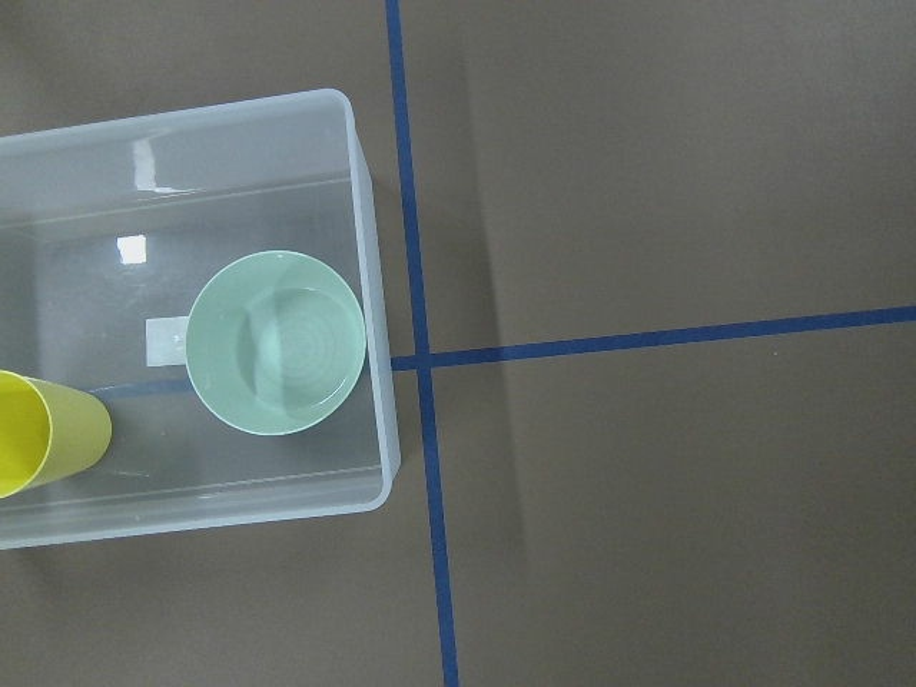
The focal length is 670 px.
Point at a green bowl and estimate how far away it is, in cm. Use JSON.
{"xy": [276, 344], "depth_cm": 47.9}
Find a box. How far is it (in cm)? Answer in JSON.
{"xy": [374, 274], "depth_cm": 42.4}
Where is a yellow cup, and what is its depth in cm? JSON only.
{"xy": [39, 428], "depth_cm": 46.7}
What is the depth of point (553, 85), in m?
0.484
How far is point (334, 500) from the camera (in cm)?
38.5
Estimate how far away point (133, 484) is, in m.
0.474
